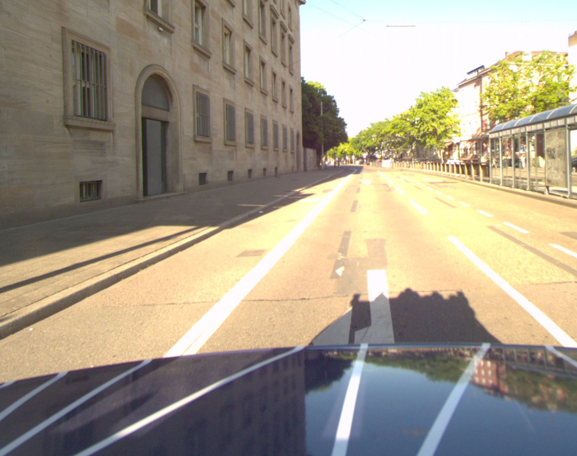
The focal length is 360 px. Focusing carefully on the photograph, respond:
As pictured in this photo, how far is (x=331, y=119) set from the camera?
57864 mm

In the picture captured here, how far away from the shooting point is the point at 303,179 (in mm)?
28023

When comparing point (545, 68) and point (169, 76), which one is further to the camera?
point (545, 68)

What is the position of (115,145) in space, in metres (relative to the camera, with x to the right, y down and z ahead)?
(-4.97, -2.54, 11.73)

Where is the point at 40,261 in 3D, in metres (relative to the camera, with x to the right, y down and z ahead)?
(-3.87, 0.44, 6.99)

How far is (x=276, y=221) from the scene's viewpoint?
1059 cm

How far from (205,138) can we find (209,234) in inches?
377

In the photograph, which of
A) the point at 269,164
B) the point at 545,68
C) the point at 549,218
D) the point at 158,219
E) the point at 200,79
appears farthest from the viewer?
the point at 545,68

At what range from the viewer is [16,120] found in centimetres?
881

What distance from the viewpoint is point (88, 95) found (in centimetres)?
1110

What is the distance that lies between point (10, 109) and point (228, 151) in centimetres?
1168

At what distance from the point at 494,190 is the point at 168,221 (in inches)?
498

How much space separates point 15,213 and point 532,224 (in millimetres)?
11338

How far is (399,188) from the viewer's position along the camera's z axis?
60.6ft

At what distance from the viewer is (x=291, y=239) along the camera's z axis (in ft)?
26.5

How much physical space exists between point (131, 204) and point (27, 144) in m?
3.78

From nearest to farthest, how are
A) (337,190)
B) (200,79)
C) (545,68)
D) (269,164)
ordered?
1. (200,79)
2. (337,190)
3. (269,164)
4. (545,68)

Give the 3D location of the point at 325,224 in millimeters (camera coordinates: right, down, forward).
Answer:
(1007, -92, 9536)

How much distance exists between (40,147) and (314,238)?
663 centimetres

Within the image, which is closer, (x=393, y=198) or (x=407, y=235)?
(x=407, y=235)

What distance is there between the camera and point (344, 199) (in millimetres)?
14797

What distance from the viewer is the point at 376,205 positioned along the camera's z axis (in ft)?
41.0

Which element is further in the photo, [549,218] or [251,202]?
[251,202]
